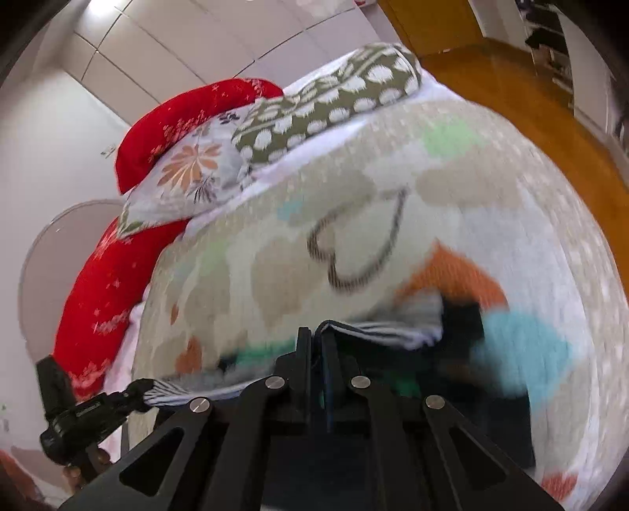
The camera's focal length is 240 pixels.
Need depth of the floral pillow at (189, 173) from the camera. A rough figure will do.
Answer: About 50 cm.
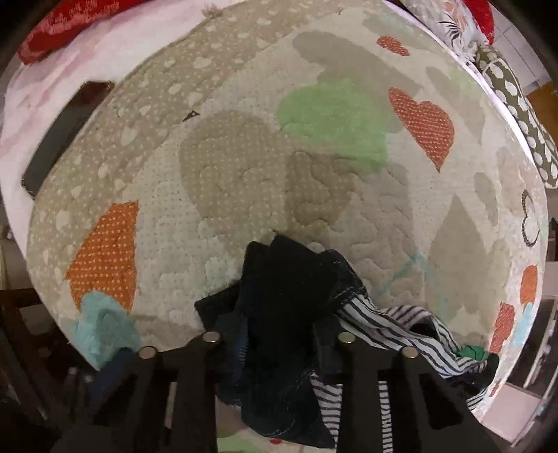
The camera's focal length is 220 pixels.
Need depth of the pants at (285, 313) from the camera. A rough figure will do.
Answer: About 11 cm.
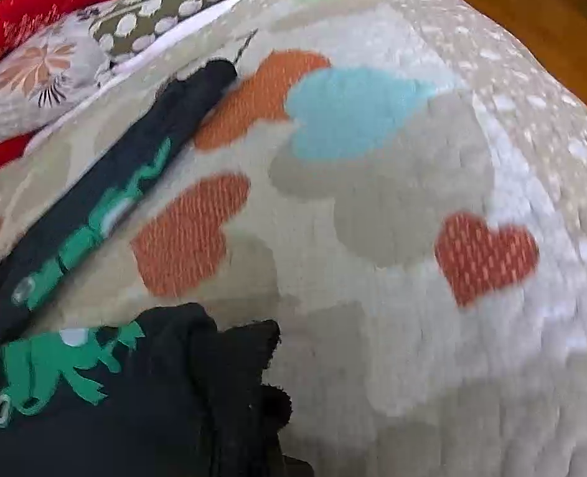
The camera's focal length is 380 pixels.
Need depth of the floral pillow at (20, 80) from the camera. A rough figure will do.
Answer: About 56 cm.
